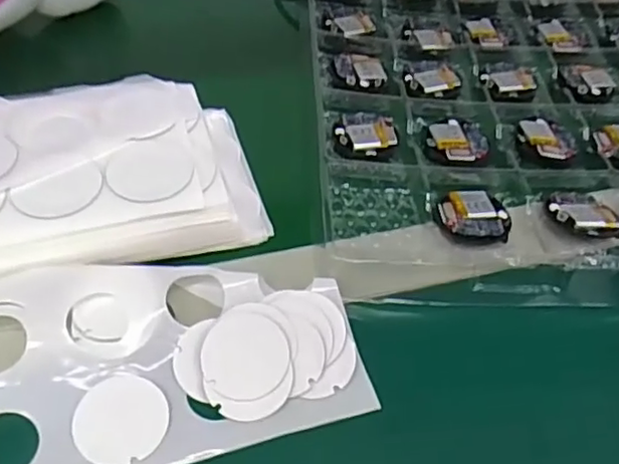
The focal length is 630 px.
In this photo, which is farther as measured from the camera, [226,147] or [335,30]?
[335,30]

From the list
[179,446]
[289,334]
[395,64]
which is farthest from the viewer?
[395,64]

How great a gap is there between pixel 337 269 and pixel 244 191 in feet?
0.287

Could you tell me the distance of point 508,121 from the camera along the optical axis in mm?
425

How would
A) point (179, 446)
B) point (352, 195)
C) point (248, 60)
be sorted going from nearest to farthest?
point (179, 446) → point (352, 195) → point (248, 60)

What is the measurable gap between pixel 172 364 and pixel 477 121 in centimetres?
25.8

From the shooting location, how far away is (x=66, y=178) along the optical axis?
0.320m

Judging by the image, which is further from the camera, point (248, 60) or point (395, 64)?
point (248, 60)

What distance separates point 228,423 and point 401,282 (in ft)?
0.375

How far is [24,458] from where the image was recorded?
268 mm

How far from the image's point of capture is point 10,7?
44.3 centimetres

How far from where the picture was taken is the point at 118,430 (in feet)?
0.906

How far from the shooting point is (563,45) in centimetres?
49.7

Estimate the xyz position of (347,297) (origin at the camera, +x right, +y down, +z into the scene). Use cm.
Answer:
(1.9, 3.4, 32.5)

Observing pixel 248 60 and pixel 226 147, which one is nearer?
pixel 226 147

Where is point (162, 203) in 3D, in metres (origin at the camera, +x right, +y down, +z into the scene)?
(-0.074, -0.014, 0.317)

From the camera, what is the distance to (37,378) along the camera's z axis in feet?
0.932

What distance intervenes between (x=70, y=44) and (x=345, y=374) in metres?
0.351

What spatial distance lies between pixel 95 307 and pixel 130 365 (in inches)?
1.32

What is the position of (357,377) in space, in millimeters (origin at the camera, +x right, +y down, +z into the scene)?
(23, 69, 301)

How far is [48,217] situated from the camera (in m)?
0.310

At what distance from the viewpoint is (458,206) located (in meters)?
0.363

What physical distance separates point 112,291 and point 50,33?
0.272 metres
